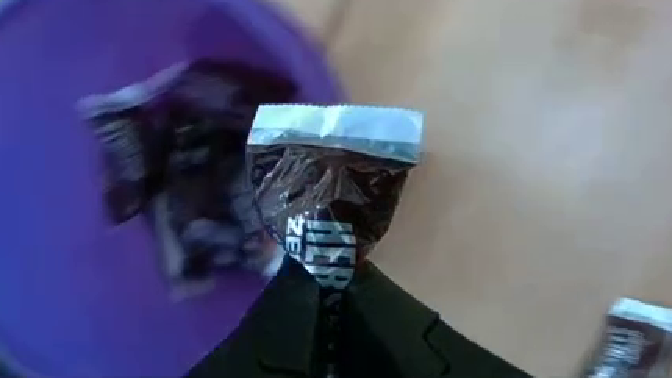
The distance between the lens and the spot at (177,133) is 22.3 centimetres.
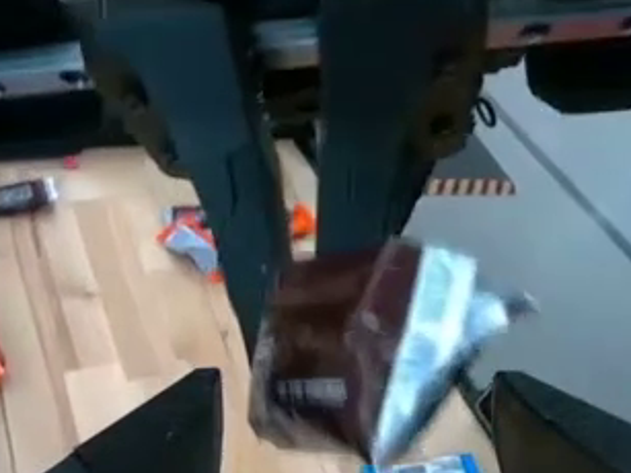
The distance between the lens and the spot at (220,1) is 13.3 centimetres.
